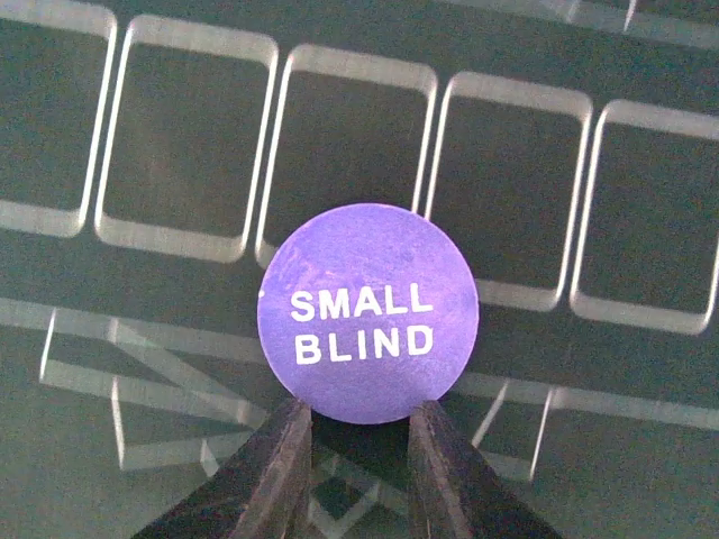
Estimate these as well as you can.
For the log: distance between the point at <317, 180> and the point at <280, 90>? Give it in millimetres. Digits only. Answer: 21
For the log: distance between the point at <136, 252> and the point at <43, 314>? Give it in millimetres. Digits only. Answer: 24
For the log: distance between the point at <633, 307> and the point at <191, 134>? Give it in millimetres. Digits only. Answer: 105
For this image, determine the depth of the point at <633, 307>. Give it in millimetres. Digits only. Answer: 98
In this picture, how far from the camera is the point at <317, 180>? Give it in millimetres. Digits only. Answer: 95
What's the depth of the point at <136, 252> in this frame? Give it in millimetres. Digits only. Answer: 94
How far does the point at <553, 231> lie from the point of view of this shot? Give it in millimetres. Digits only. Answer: 97
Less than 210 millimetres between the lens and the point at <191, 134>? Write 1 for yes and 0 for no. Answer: 1
